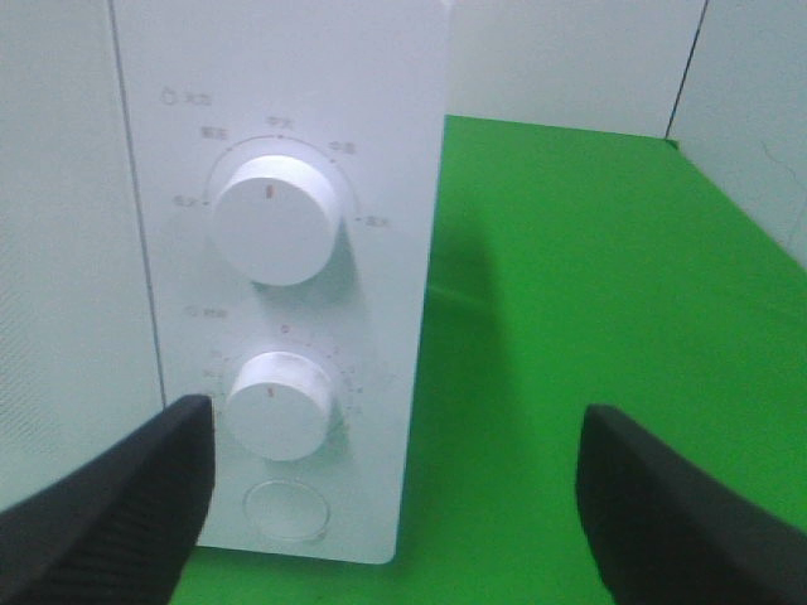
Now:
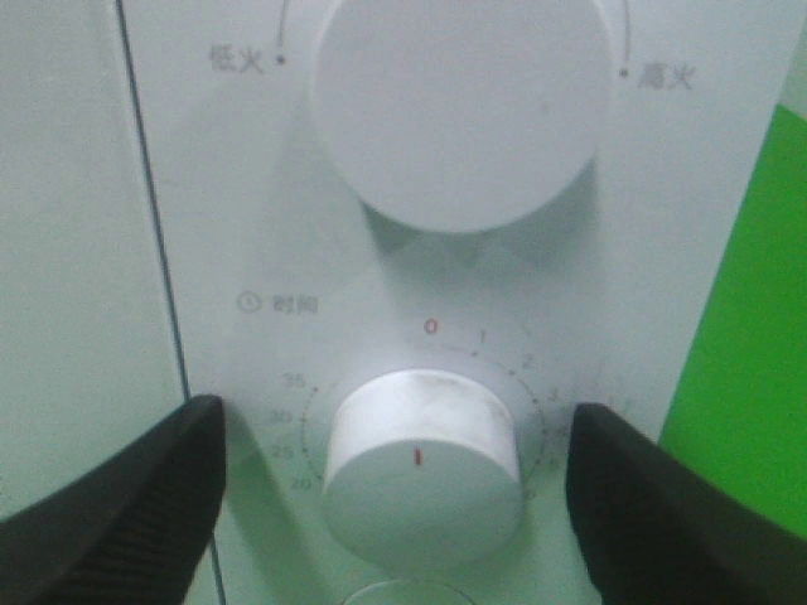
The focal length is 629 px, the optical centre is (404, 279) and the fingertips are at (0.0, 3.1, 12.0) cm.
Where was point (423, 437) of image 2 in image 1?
[272, 382]
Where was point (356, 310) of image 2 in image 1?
[246, 318]
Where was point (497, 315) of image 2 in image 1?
[318, 325]
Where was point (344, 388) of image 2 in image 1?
[242, 359]
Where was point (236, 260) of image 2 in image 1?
[185, 290]
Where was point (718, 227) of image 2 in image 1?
[417, 289]
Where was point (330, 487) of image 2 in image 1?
[227, 408]
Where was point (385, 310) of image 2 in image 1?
[261, 319]
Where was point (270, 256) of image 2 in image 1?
[202, 289]
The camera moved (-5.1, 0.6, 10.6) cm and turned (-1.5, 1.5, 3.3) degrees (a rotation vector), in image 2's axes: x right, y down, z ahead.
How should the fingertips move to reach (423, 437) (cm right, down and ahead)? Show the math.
Same point in image 1: (272, 382)
Lens distortion: small
With the camera's turn undone = (272, 382) rotated by (1.5, -1.5, -3.3) degrees = (261, 374)
Parallax in x = 261 − 423 = -162 px
Pixels from centre = 261 − 404 = -143 px
Depth = (focal length × move right − pixels from centre × move ahead) ÷ parallax = (629 × (-5.1) − (-143) × 10.6) ÷ (-162) = (-3207.9 − (-1515.8)) ÷ (-162) = -1692.1 ÷ (-162) = 10.4 cm
Right of the camera = (x − centre x) × depth ÷ focal length = (423 − 404) × 10.4 ÷ 629 = 0.3 cm
Down from the camera = (y − centre y) × depth ÷ focal length = (437 − 279) × 10.4 ÷ 629 = 2.6 cm
Offset = (right, down, depth) − fingertips = (0.3, 2.6, 10.4) − (0.0, 3.1, 12.0) = (0.3, -0.5, -1.6) cm
Is that point where the fingertips would close? maybe
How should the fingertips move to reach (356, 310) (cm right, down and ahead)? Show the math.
Same point in image 1: (246, 318)
Lens distortion: small
With the camera's turn undone = (246, 318) rotated by (1.5, -1.5, -3.3) degrees = (231, 311)
Parallax in x = 231 − 356 = -125 px
Pixels from centre = 231 − 404 = -173 px
Depth = (focal length × move right − pixels from centre × move ahead) ÷ parallax = (629 × (-5.1) − (-173) × 10.6) ÷ (-125) = (-3207.9 − (-1833.8)) ÷ (-125) = -1374.1 ÷ (-125) = 11.0 cm
Right of the camera = (x − centre x) × depth ÷ focal length = (356 − 404) × 11.0 ÷ 629 = -0.8 cm
Down from the camera = (y − centre y) × depth ÷ focal length = (310 − 279) × 11.0 ÷ 629 = 0.5 cm
Offset = (right, down, depth) − fingertips = (-0.8, 0.5, 11.0) − (0.0, 3.1, 12.0) = (-0.8, -2.6, -1.0) cm
Is that point where the fingertips would close? no
